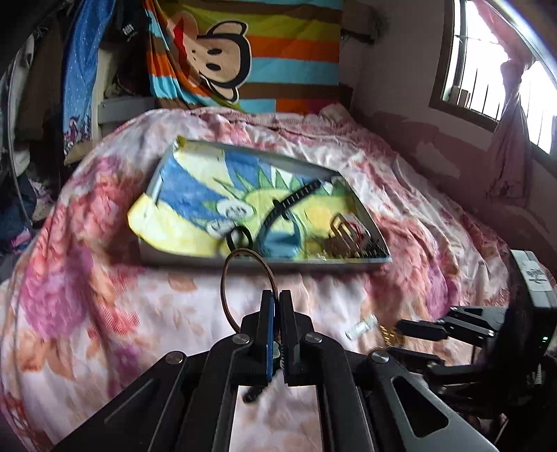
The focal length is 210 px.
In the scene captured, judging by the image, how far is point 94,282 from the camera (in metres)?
0.146

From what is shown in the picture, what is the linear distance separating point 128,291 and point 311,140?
107.5 cm

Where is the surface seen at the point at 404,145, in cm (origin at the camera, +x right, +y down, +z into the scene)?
(87.6, -66.2, 115.5)

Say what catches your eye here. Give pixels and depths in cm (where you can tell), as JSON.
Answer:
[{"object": "brown cord bracelet", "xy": [228, 278]}, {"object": "floral bedspread", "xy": [104, 278], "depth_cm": 16.2}, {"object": "black watch strap", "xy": [288, 201], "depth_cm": 22.2}, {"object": "grey tray", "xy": [313, 266], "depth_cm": 26.3}]

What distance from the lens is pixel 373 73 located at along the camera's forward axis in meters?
1.280

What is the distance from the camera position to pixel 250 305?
20.9cm

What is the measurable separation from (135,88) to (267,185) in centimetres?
118.1

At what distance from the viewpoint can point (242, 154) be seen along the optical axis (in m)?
0.381

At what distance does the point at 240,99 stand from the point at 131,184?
135.6 centimetres

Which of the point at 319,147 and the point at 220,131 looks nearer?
the point at 220,131

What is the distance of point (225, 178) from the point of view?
0.346 metres

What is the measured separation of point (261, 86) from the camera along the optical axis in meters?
1.256

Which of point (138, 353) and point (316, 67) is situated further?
point (316, 67)

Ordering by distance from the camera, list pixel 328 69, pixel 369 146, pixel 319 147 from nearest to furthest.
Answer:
1. pixel 319 147
2. pixel 369 146
3. pixel 328 69

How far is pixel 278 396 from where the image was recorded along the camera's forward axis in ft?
0.493

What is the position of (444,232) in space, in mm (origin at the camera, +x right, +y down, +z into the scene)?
(491, -30, 480)

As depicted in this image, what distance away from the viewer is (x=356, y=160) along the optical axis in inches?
33.30

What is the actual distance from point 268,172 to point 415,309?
341 millimetres
